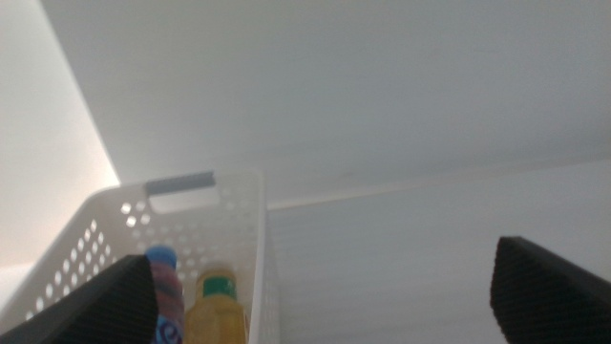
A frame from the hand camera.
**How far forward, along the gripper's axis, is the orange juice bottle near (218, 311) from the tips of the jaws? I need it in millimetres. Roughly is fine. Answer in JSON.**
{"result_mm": 209}

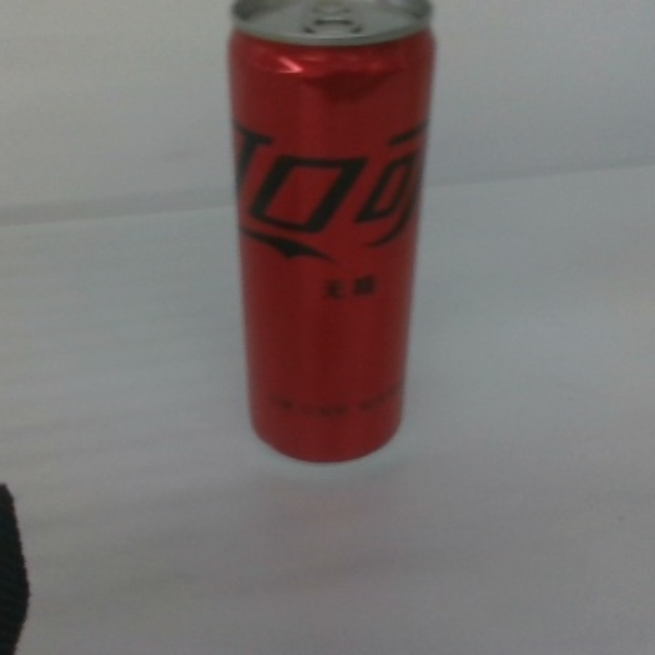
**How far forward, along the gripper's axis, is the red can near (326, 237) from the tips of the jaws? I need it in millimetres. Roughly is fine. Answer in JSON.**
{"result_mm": 118}

